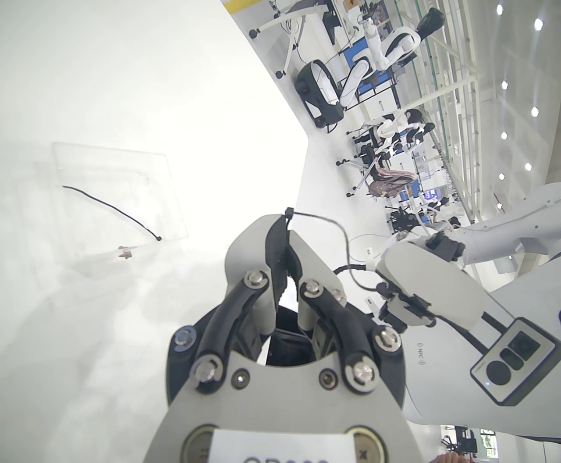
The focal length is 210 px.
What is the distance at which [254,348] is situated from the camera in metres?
0.088

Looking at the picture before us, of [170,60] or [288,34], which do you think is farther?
[288,34]

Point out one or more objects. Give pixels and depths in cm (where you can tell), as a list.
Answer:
- black zip tie (289, 214)
- clear tray (129, 193)
- small tan scrap (125, 252): 20.4 cm

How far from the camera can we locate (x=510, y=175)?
13.642 ft

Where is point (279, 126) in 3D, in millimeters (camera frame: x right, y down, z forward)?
(-15, -268, 531)

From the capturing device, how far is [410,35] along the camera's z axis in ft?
5.534

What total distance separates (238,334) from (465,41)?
6.122 meters

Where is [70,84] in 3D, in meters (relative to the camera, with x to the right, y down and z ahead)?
(-0.216, -0.147, 0.190)

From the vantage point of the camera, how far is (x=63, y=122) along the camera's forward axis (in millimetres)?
181

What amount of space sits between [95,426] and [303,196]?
6.471 feet

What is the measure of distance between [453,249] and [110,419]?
307mm

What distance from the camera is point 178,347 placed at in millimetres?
69

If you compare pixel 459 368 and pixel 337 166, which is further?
pixel 337 166

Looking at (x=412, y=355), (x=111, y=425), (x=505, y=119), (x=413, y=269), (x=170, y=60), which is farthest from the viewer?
(x=505, y=119)

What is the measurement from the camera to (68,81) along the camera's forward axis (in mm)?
189

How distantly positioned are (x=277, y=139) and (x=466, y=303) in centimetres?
49.4

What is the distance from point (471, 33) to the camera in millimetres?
3316

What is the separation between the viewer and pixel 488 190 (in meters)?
4.705
